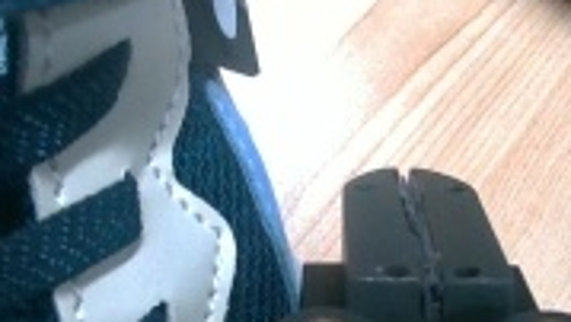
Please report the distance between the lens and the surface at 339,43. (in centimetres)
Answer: 16.7 centimetres
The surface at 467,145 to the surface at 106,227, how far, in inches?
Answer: 4.3 inches
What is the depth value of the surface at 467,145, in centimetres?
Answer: 15.9 centimetres
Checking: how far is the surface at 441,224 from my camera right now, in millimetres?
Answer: 96 millimetres
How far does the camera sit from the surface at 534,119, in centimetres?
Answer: 16.6 centimetres
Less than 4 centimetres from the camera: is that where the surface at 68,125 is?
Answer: No
